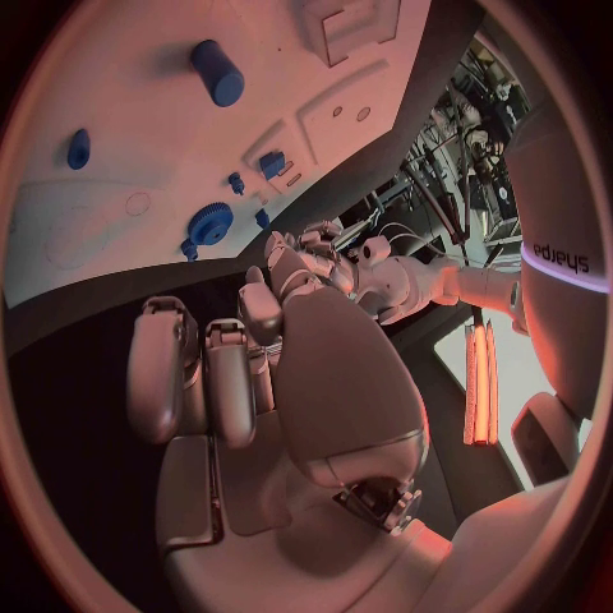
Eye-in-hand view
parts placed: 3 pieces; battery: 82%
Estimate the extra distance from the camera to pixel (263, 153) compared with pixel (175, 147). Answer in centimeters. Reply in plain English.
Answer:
The gap is 6.3 centimeters.
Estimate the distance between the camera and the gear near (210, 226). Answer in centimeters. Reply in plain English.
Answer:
Depth: 18.3 centimeters.
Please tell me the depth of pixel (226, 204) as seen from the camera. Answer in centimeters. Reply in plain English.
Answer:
Somewhere near 19.4 centimeters.
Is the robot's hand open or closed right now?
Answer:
The fingers look partly curled, so it seems neither fully open nor fully closed.
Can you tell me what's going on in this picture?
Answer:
A grey robotic hand is seen up close through a round wide-angle view, beside a pale work surface with several blue parts scattered on it.
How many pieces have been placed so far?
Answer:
3 pieces
